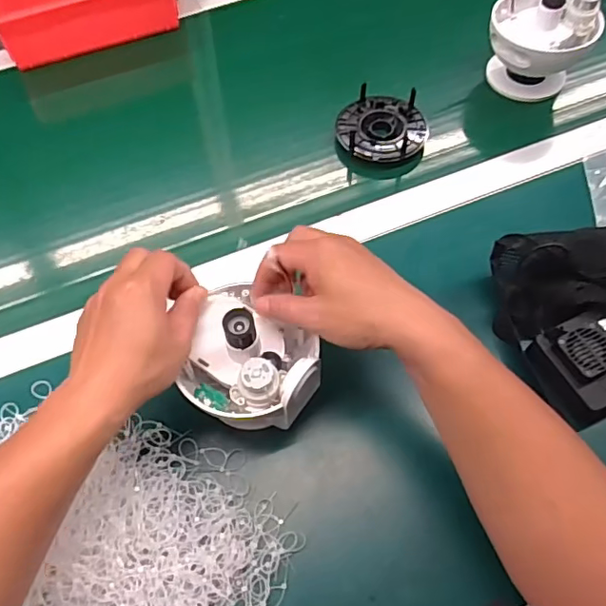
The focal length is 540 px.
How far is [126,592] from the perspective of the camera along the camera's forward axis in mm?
380

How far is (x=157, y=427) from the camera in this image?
46.1 cm

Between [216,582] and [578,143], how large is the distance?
615 mm

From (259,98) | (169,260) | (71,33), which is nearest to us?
(169,260)

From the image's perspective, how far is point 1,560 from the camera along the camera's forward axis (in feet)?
0.96

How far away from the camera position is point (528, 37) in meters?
0.60

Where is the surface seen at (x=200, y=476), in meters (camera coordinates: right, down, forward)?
(-0.086, 0.144, 0.438)

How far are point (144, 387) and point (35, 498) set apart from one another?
92 millimetres

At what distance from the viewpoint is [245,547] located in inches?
16.09

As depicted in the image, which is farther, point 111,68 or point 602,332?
point 111,68

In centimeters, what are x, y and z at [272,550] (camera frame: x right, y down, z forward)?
(-2.4, 19.3, 41.1)

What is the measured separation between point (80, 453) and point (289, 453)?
0.18 m

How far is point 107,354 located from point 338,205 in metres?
0.34

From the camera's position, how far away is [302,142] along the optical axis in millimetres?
997

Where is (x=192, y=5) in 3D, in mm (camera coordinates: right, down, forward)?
(-156, -418, 763)

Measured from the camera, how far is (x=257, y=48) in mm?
866

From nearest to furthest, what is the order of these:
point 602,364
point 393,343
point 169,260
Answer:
point 393,343 → point 169,260 → point 602,364

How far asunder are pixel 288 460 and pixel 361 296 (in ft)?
0.57

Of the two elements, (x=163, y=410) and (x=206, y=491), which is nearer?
(x=206, y=491)

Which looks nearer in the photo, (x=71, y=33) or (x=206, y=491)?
(x=206, y=491)

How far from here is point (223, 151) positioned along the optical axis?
99.9 cm

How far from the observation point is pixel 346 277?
0.36 meters

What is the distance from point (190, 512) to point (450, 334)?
9.58 inches
